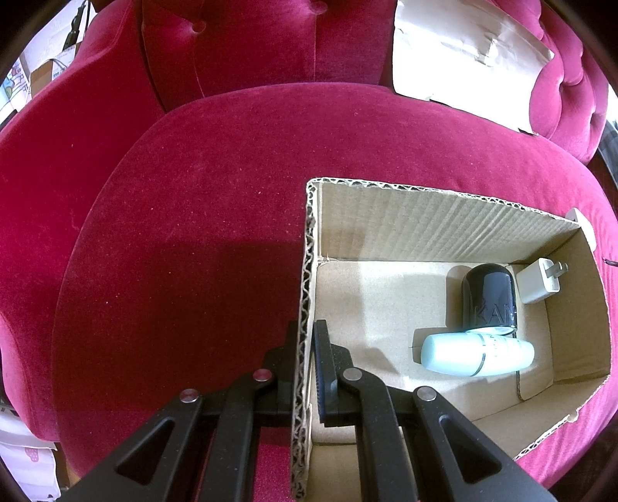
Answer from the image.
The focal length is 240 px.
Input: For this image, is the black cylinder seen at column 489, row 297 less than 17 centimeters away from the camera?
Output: Yes.
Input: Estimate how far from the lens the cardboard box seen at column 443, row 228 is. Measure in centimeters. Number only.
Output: 12.8
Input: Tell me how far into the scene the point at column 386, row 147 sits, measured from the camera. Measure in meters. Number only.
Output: 0.212
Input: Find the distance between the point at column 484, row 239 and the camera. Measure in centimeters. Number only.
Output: 13.1
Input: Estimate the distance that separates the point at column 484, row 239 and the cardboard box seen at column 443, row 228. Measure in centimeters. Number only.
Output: 4.0
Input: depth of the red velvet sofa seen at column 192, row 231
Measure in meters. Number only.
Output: 0.174
